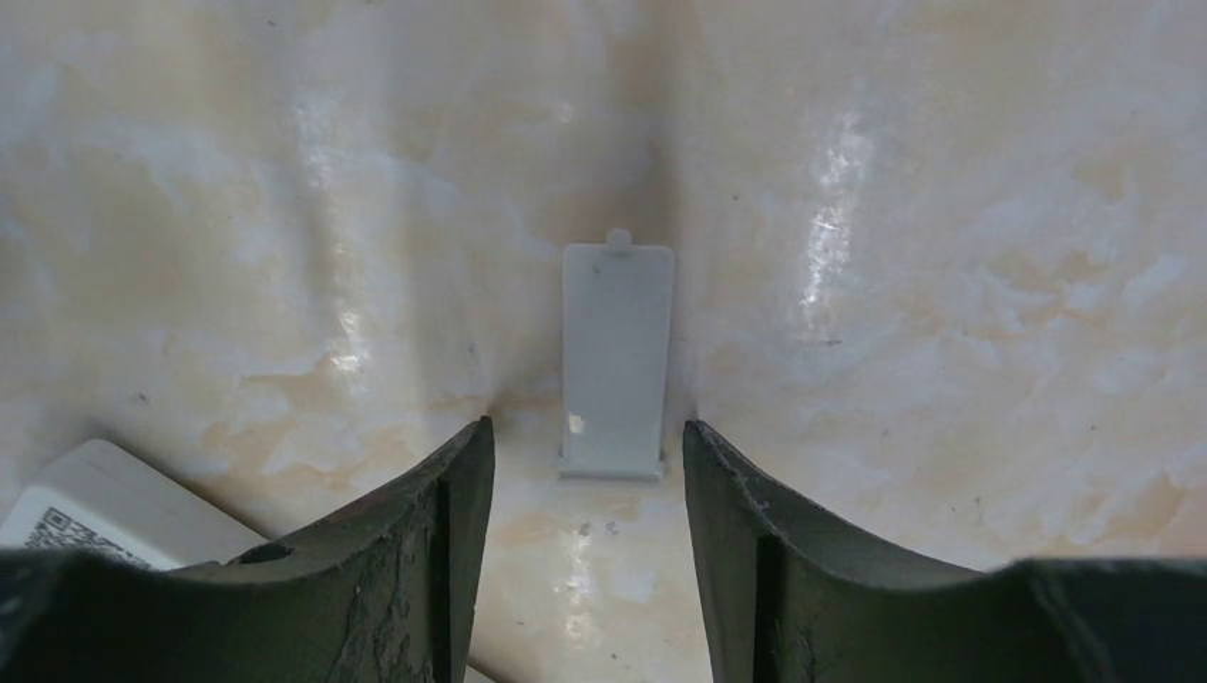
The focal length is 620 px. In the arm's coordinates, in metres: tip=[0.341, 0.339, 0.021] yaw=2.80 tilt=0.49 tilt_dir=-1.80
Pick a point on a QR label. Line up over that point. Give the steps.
QR label: pixel (60, 532)
Where the gripper would land: (588, 426)
Error right in the picture ≈ -0.123 m
Error up in the picture ≈ -0.021 m
Picture right, in the arm's axes = (cos(yaw), sin(yaw)) = (cos(2.80), sin(2.80)) = (-0.942, 0.335)
Picture up, in the arm's axes = (-sin(yaw), cos(yaw)) = (-0.335, -0.942)
Move = error right × picture right + error up × picture up = -0.123 × (-0.942, 0.335) + (-0.021) × (-0.335, -0.942) = (0.123, -0.021) m
Target = tip + move = (0.341, 0.339) + (0.123, -0.021) = (0.464, 0.318) m
Length of the move = √(0.123² + (-0.021)²) = 0.125 m
Lined up to begin with (within 0.02 m)? 0.125 ≥ 0.02, so no
